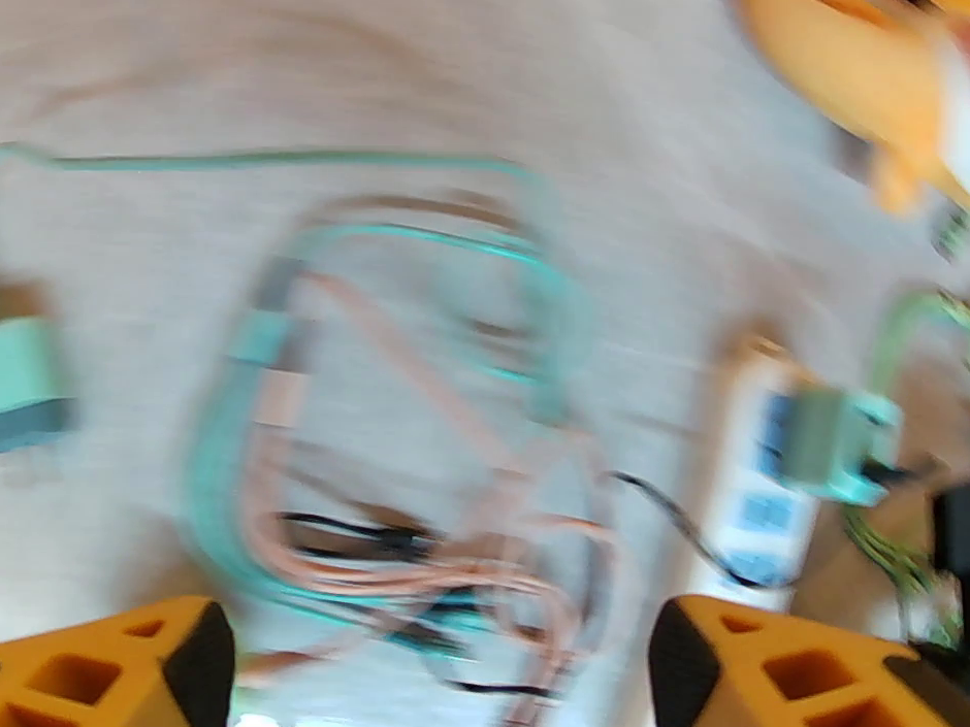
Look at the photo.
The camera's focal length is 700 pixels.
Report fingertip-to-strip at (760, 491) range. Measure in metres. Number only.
0.215
